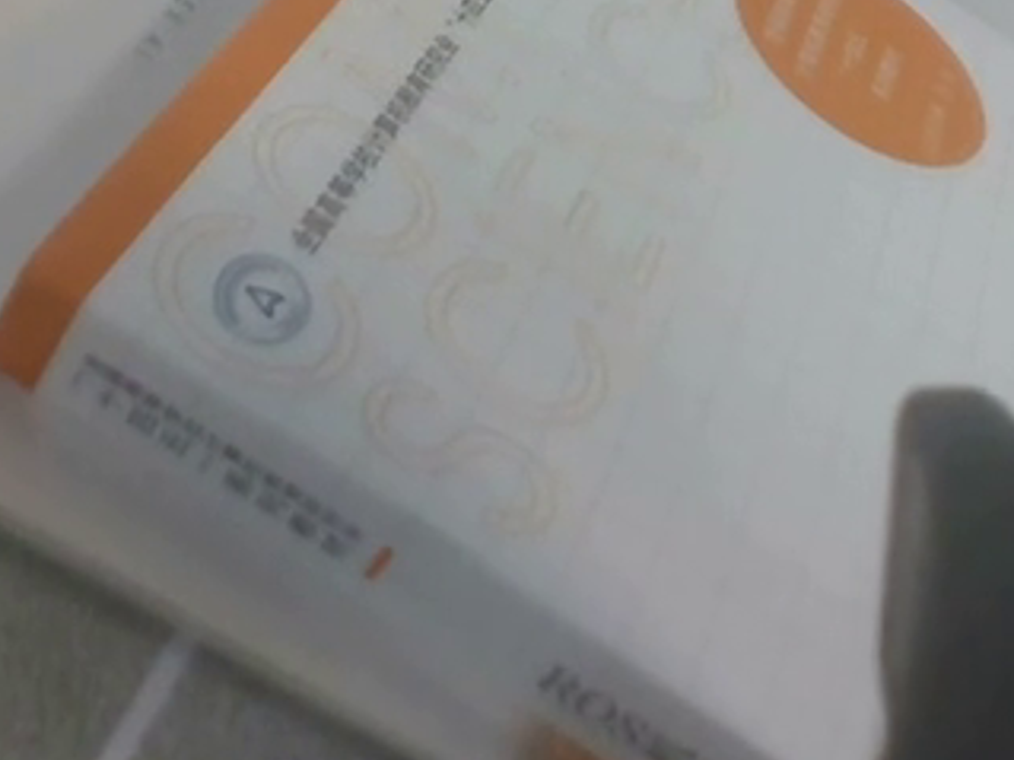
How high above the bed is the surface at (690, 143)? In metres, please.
0.02 meters

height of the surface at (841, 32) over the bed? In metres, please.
0.02 meters

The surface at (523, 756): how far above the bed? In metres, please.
0.00 meters

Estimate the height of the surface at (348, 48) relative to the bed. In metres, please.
0.02 meters

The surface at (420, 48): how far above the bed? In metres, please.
0.02 meters

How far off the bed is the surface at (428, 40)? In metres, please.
0.02 meters

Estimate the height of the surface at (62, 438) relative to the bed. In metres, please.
0.00 meters

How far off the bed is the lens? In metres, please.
0.18 meters

